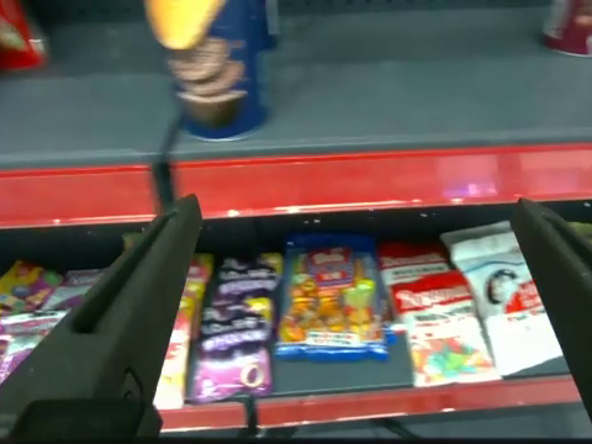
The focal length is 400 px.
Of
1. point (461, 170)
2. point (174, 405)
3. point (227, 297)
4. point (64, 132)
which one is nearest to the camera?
point (461, 170)

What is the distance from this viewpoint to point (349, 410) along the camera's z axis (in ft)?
1.882

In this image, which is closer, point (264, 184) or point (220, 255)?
point (264, 184)

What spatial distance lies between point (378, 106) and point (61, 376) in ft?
0.961

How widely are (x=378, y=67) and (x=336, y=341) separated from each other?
0.384 meters

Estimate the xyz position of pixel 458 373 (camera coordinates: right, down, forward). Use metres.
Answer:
(0.235, 0.219, 0.564)

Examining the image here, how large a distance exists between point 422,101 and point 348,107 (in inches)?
2.41

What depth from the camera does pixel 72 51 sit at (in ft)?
1.456

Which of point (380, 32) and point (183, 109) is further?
point (380, 32)

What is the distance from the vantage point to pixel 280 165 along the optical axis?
0.280m

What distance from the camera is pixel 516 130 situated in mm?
280

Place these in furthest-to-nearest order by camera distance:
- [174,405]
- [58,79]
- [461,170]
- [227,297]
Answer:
[227,297]
[174,405]
[58,79]
[461,170]

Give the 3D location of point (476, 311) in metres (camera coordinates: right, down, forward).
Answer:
(0.285, 0.141, 0.611)

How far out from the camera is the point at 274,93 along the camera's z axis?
1.132 feet

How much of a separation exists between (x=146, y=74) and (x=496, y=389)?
601 millimetres

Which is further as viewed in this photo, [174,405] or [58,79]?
[174,405]

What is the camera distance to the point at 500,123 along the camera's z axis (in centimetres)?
29.0

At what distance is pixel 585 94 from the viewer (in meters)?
0.318

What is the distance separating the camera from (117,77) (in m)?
0.390

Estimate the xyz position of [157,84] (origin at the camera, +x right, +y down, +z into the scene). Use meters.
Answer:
(-0.122, -0.122, 0.372)

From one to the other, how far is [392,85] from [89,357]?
328 mm

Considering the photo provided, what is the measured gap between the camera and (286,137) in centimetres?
29.2

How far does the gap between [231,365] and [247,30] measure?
471mm
